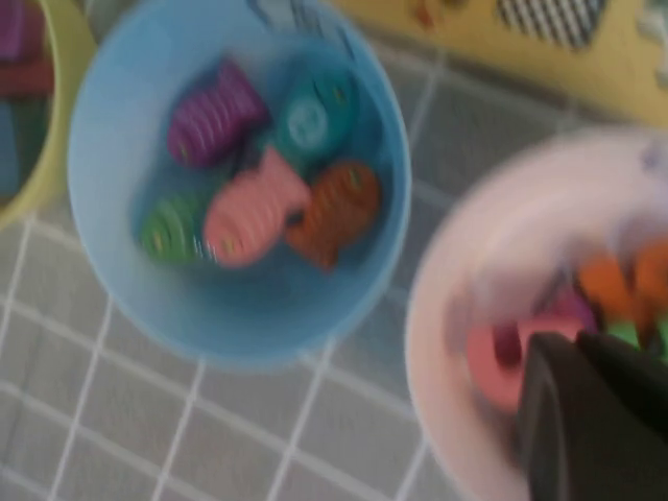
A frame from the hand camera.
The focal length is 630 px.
Looking through the camera, the lavender bowl at (449, 314) is about 23.1 centimeters away.
Of the spot at pixel (557, 84) and the spot at pixel (620, 357), the one nearer the lens is the spot at pixel (620, 357).
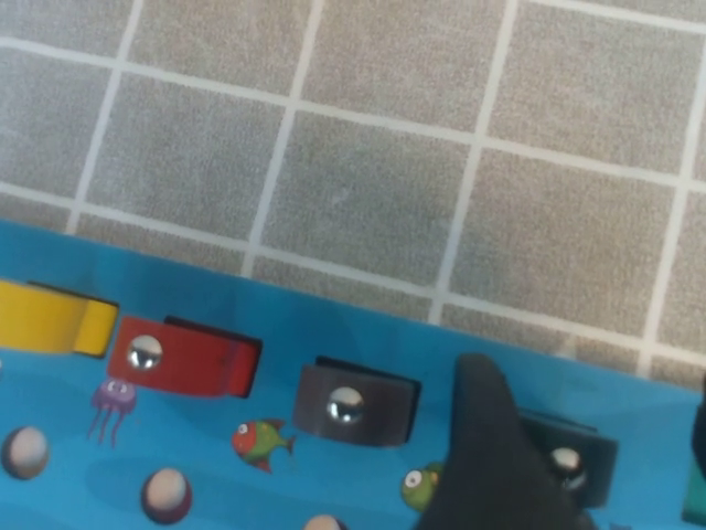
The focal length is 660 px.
Looking through the camera, the spot at pixel (388, 112) is about 17.7 centimeters away.
Of the block at (568, 451) and the spot at pixel (403, 363), the one nearer the lens is the block at (568, 451).
